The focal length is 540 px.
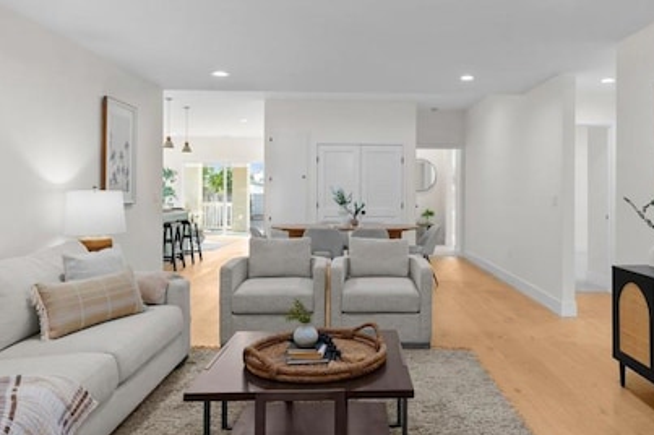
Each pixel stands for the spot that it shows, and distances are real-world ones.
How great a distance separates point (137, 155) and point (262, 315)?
102 inches

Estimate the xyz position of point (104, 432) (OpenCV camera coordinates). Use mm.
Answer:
(-1029, 1003, 2684)

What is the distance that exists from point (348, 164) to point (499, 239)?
2552mm

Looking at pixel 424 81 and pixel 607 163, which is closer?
pixel 424 81

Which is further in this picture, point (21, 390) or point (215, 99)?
point (215, 99)

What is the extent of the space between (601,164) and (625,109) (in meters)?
3.11

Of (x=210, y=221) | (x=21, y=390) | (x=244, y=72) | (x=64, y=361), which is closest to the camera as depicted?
(x=21, y=390)

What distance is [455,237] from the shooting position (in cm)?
1065

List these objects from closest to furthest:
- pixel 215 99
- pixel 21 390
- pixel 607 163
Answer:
pixel 21 390 < pixel 607 163 < pixel 215 99

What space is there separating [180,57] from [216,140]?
9228mm

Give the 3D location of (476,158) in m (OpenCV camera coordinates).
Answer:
(2.48, -0.98, 8.78)

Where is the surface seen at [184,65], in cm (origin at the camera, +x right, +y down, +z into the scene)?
(-133, -144, 523)

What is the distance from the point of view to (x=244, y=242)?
1271cm

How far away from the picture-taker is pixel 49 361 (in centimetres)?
258

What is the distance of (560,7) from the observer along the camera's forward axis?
3.28 metres

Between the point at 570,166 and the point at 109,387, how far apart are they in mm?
4479

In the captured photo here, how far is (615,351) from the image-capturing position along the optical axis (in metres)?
3.42

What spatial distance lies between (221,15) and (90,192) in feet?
5.40

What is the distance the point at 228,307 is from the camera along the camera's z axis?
171 inches

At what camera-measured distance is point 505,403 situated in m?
3.14

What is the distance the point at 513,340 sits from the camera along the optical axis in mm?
4500

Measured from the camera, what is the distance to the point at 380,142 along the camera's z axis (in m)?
8.39

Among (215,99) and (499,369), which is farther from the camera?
(215,99)
